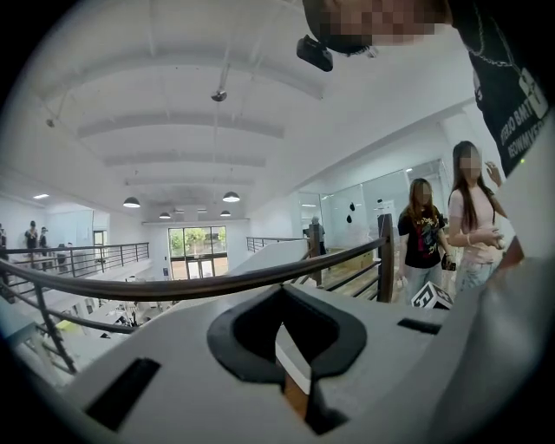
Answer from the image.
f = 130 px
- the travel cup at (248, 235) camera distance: no travel cup in this image
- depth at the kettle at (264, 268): not in frame
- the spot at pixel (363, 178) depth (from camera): 3.29 m
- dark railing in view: yes
